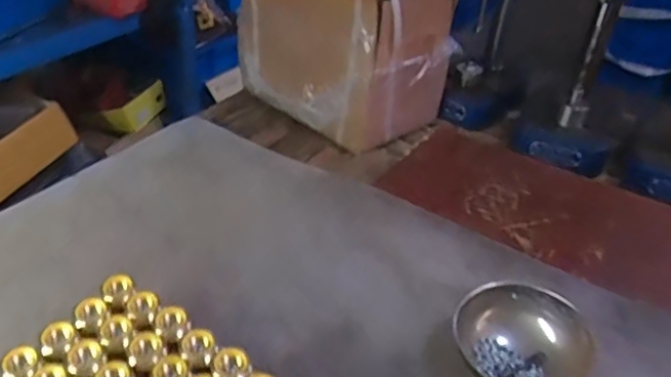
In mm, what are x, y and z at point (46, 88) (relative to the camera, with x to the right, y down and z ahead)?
(-853, -295, 1648)

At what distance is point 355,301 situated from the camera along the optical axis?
0.588 metres

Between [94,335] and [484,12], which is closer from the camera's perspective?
[94,335]

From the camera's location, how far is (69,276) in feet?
1.928

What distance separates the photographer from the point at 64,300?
56.8 centimetres

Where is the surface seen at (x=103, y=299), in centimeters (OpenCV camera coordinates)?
(-20.1, 9.7, 49.4)

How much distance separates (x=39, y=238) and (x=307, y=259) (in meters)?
0.289

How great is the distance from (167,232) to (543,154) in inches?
20.04

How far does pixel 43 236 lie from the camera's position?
0.607 m

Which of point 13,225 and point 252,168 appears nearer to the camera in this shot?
point 13,225

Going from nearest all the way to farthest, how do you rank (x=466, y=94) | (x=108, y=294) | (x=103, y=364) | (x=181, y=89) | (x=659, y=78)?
(x=103, y=364), (x=108, y=294), (x=466, y=94), (x=181, y=89), (x=659, y=78)

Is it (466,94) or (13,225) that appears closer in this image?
(13,225)

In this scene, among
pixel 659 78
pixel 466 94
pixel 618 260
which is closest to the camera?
pixel 618 260

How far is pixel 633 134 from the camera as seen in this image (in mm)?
827

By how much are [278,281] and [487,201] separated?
0.956 ft

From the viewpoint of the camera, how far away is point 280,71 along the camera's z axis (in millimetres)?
884

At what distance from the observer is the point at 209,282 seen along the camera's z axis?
1.968 feet

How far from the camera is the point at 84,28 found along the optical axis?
1.235m

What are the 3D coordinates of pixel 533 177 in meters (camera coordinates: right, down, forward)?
(0.247, -0.014, 0.781)

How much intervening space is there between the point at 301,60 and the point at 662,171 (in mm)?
479

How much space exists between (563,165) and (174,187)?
508mm

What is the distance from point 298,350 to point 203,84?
4.025ft

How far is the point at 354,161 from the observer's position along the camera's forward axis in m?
0.831
